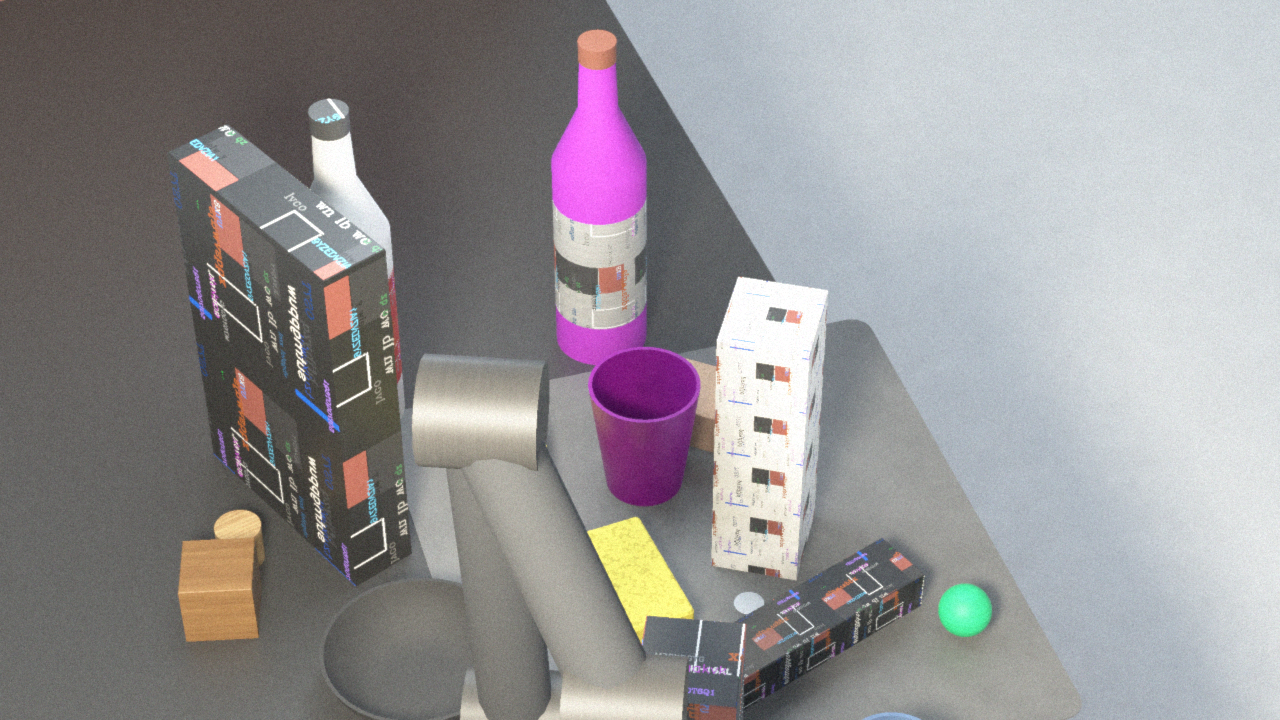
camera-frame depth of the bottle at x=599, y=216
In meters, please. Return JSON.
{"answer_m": 2.0}
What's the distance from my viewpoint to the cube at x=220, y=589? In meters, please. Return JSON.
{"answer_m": 1.9}
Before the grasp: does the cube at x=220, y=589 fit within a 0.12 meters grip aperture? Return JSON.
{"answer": true}
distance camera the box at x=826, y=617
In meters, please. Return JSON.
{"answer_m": 1.9}
